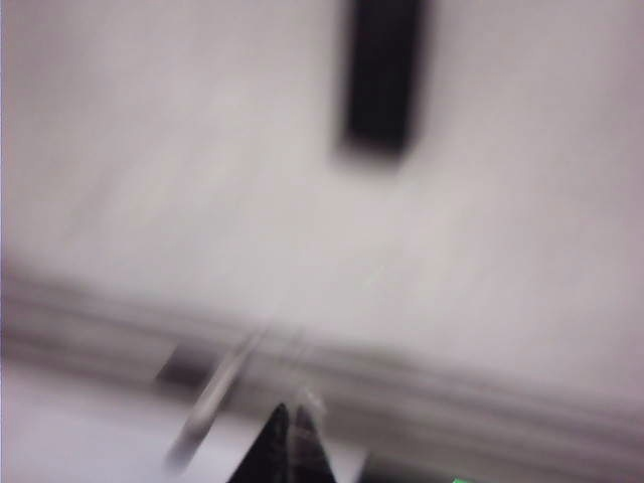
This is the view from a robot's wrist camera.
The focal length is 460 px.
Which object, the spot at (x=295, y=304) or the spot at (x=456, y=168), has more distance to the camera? The spot at (x=295, y=304), I'd say.
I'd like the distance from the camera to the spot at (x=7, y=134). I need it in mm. Estimated at 365 mm.
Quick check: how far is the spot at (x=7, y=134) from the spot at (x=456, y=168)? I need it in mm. approx 351 mm
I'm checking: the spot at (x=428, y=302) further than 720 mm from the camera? nope
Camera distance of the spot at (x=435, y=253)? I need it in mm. Depth: 364 mm.
